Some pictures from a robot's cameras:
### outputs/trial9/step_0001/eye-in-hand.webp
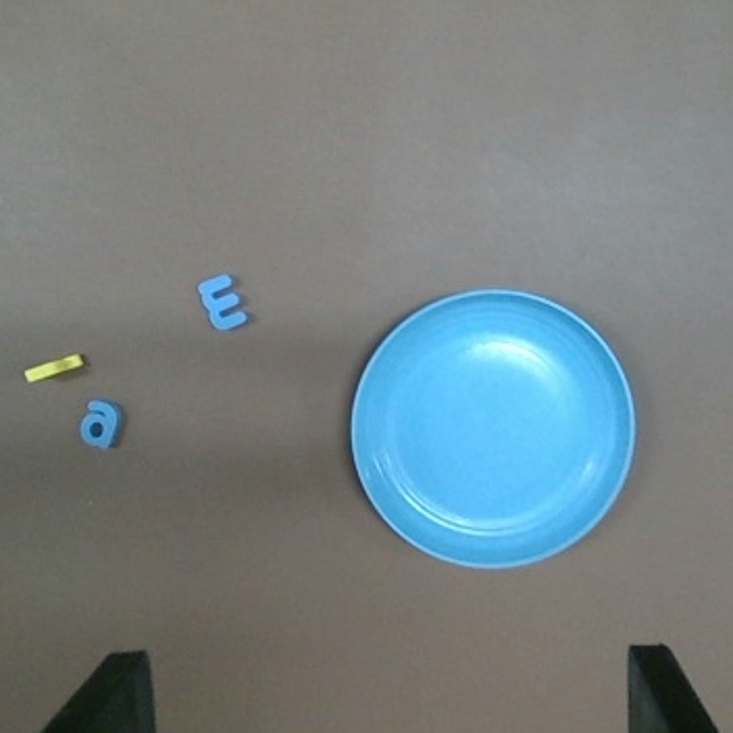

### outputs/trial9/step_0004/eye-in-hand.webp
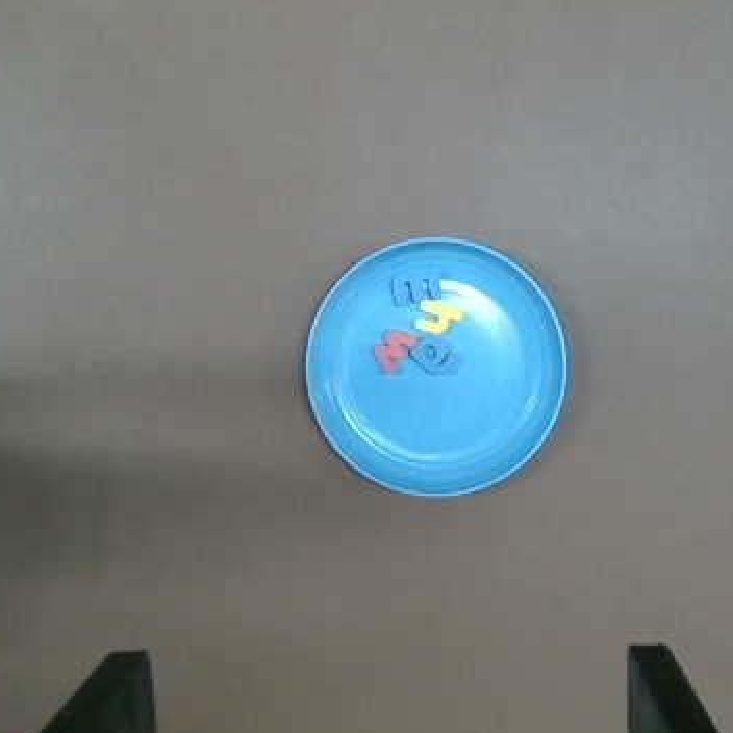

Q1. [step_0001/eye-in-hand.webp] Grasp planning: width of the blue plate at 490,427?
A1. About 199 millimeters

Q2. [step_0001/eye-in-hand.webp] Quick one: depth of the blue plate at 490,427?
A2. About 579 millimeters

